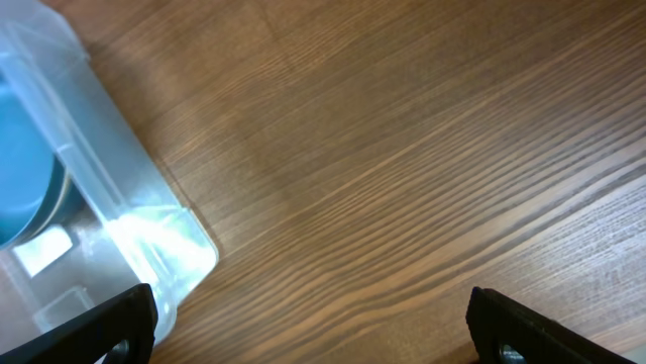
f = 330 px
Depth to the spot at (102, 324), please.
2.8 in

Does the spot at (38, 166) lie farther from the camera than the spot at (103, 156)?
yes

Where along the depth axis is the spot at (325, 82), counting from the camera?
13.4 in

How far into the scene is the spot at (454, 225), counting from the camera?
13.2 in

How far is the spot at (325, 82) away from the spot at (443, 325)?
11.1 in

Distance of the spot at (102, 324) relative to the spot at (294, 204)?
11.1 in

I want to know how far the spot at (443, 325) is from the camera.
13.4 in

